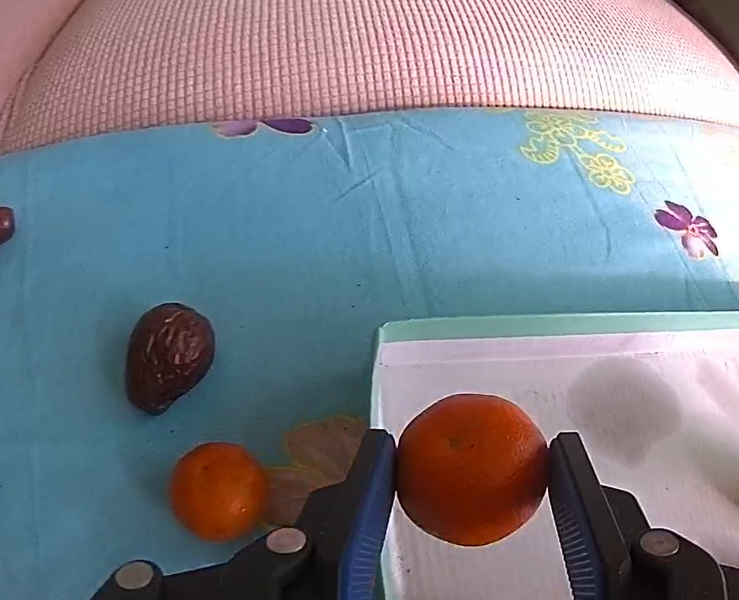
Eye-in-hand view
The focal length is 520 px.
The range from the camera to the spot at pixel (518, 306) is 23.2cm.
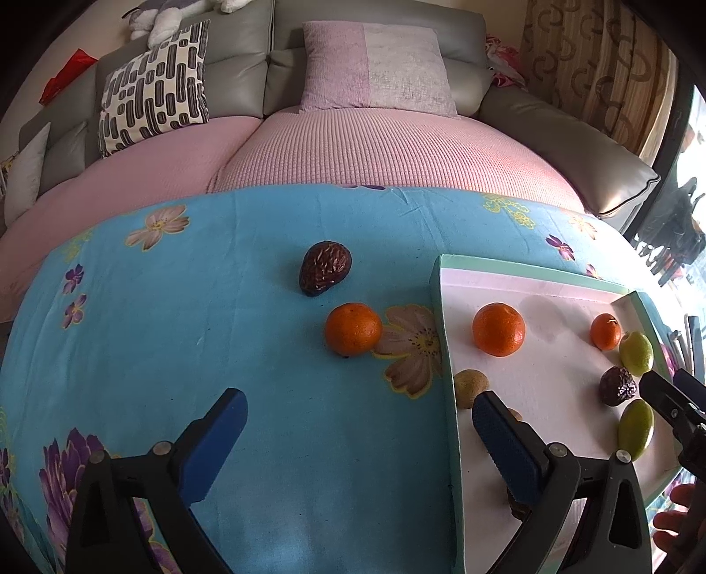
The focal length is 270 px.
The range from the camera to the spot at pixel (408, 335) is 18.8cm.
